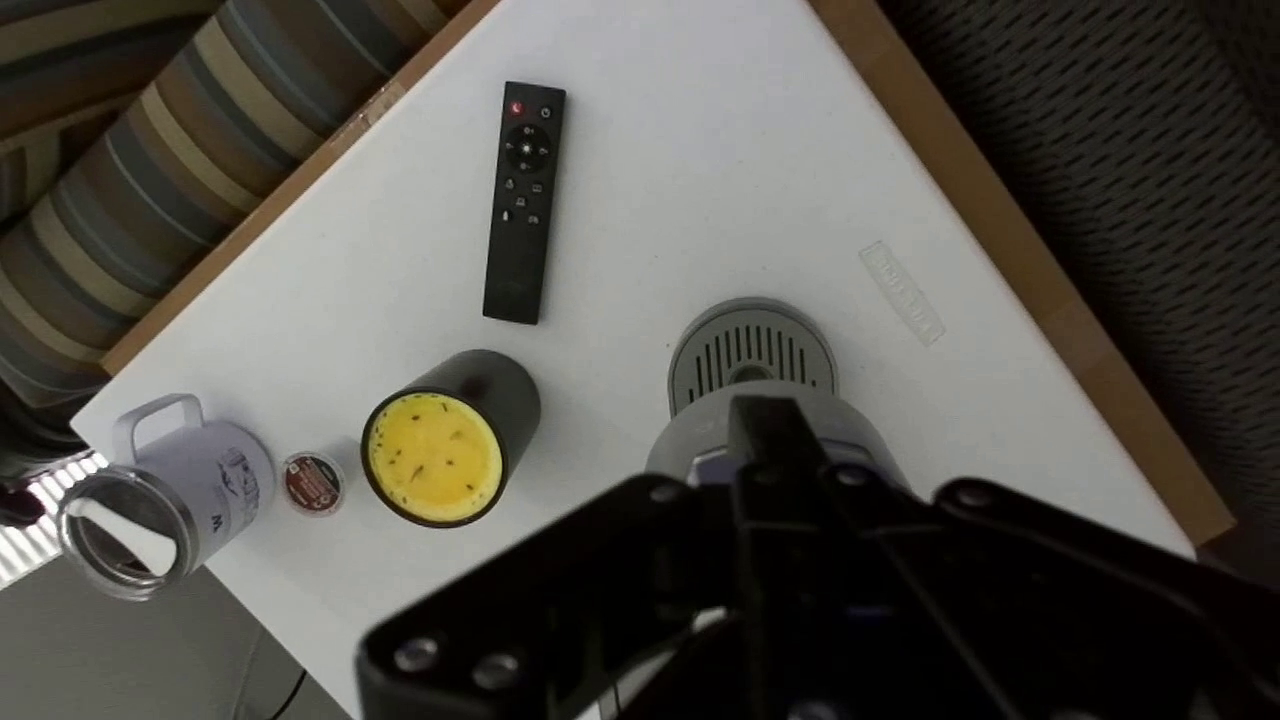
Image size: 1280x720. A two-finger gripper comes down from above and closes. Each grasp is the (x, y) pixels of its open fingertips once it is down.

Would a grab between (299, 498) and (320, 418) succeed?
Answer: No

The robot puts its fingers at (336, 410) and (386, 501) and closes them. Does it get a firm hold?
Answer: No

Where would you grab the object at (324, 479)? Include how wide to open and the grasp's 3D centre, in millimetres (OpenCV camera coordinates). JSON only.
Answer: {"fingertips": [[300, 431], [365, 503]], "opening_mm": 70, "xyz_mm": [-226, 77, 541]}

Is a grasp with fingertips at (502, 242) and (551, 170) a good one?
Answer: No

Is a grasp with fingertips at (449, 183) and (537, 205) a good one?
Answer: No

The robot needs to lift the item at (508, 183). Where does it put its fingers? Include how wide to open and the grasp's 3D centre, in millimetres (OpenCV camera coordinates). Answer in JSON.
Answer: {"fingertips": [[483, 199], [569, 215]], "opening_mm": 59, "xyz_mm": [-76, -104, 486]}

